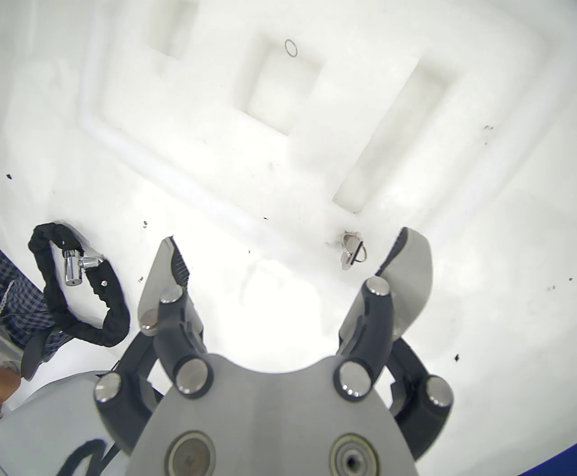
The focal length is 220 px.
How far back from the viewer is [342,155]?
0.483ft

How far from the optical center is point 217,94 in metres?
0.161

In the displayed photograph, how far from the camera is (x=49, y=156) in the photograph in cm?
27.2

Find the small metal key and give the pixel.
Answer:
[351, 253]

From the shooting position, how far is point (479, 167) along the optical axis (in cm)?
13.1

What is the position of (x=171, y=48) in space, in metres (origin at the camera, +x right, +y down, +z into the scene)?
(-0.086, -0.141, 0.159)

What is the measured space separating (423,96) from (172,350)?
17.9 centimetres

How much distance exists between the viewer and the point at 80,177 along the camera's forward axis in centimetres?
26.3

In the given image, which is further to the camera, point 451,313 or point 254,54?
point 451,313

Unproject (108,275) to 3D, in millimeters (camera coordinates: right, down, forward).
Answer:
(-241, 65, 290)

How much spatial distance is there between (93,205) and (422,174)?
362 mm

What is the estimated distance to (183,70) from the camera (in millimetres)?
162

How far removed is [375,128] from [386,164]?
24 millimetres

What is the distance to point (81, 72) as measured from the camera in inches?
8.56

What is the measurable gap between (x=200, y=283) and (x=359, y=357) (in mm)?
224

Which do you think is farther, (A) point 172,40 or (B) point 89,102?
(B) point 89,102

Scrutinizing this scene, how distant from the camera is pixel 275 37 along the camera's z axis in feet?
0.456

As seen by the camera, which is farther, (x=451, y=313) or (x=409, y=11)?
(x=451, y=313)
